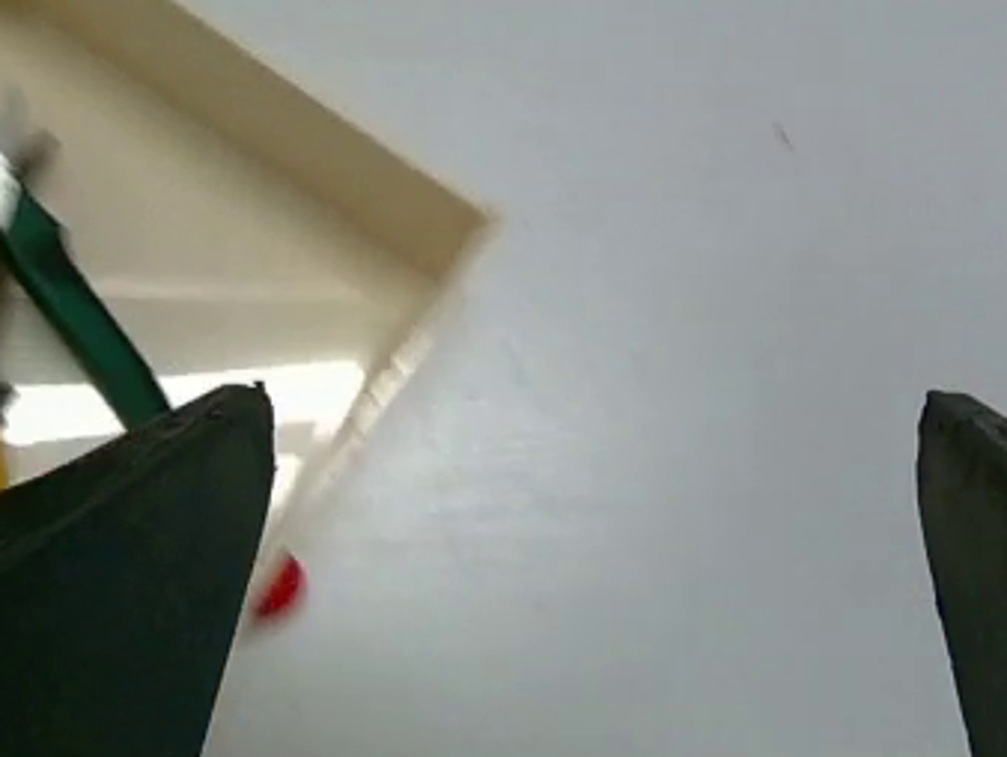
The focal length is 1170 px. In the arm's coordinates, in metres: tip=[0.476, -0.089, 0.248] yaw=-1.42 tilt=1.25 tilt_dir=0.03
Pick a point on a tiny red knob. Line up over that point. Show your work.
Tiny red knob: pixel (275, 588)
Where the gripper would land: (344, 578)
Gap right in the picture ≈ -0.022 m
Gap up in the picture ≈ -0.007 m
Picture right, in the arm's axes = (cos(yaw), sin(yaw)) = (cos(-1.42), sin(-1.42)) = (0.150, -0.989)
Picture up, in the arm's axes = (-sin(yaw), cos(yaw)) = (0.989, 0.150)
Move = gap right × picture right + gap up × picture up = -0.022 × (0.150, -0.989) + (-0.007) × (0.989, 0.150) = (-0.010, 0.021) m
Goal = tip + move = (0.476, -0.089) + (-0.010, 0.021) = (0.466, -0.068) m
Length of the move = √((-0.010)² + 0.021²) = 0.023 m
Lined up before the move (within 0.02 m)? 0.023 ≥ 0.02, so no
